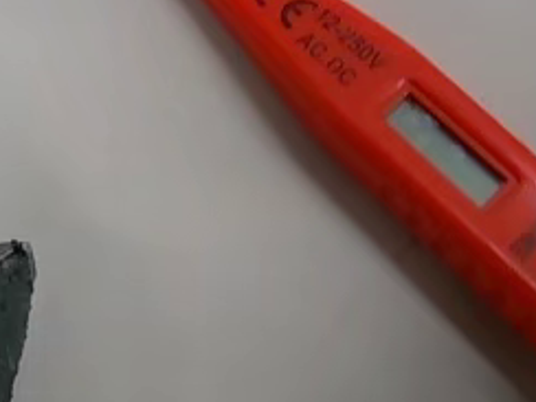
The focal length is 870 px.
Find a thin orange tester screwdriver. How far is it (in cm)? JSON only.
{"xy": [477, 198], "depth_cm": 11.2}
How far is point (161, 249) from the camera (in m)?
0.114
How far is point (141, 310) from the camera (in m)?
0.111
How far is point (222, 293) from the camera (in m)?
0.113
